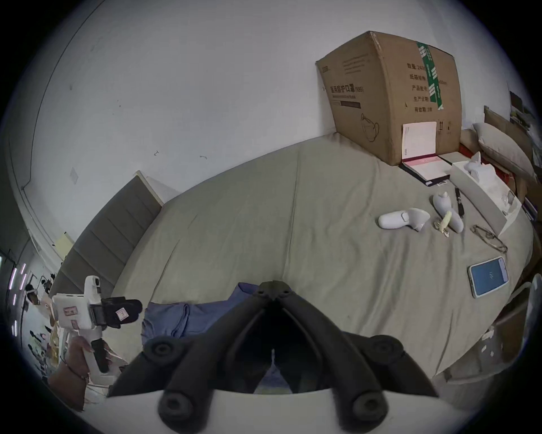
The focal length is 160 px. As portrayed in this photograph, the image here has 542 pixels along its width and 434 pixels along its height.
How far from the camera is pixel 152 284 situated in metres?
0.476

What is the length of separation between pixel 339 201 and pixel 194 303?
49.7 cm

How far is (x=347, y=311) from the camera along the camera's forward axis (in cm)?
23.3

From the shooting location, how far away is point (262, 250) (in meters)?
0.415

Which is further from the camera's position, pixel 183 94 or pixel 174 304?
pixel 183 94

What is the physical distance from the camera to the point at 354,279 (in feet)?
0.890

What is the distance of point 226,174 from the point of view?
1.016m

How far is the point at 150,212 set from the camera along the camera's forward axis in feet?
3.457

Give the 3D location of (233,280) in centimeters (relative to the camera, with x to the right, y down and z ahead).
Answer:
(-9.3, 15.8, 37.3)

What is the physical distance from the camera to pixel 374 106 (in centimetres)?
42.6

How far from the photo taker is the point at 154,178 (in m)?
1.094

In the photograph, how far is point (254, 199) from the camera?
2.049 feet

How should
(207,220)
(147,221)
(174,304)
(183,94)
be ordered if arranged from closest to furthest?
(174,304) < (207,220) < (183,94) < (147,221)

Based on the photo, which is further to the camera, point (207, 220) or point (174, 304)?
point (207, 220)

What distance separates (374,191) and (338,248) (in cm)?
23.5

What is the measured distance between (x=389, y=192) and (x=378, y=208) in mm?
84

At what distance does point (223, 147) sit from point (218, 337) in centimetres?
112.5

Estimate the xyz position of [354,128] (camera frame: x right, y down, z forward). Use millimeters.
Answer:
(428, -453, 664)

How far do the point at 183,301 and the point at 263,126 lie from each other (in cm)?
101.3

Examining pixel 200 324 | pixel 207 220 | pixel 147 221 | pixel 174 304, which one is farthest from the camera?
pixel 147 221

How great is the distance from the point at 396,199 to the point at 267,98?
89.8cm

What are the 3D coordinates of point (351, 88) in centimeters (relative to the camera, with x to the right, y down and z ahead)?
(35.9, -57.3, 50.4)

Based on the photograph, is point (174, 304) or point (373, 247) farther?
point (174, 304)
